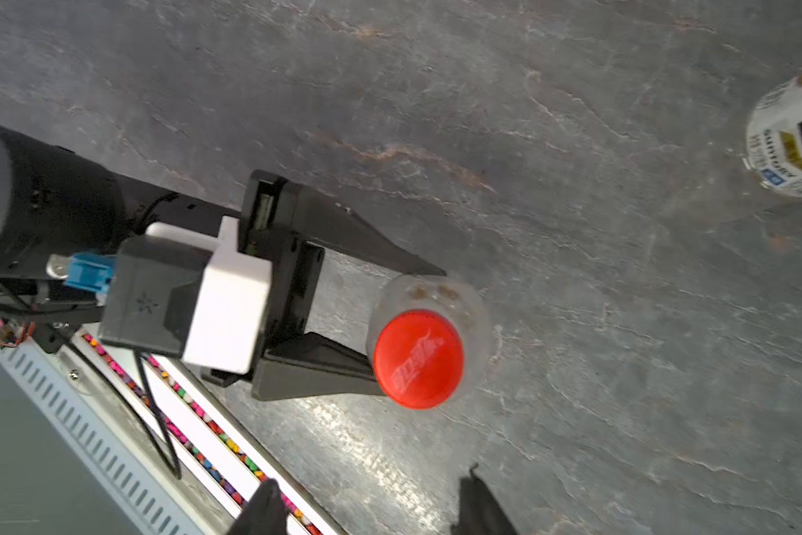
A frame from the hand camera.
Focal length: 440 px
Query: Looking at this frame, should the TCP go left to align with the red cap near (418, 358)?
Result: No
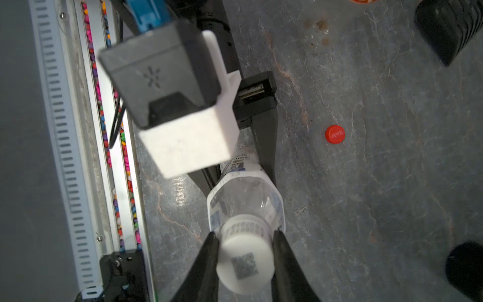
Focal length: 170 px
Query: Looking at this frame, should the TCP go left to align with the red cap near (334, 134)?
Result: No
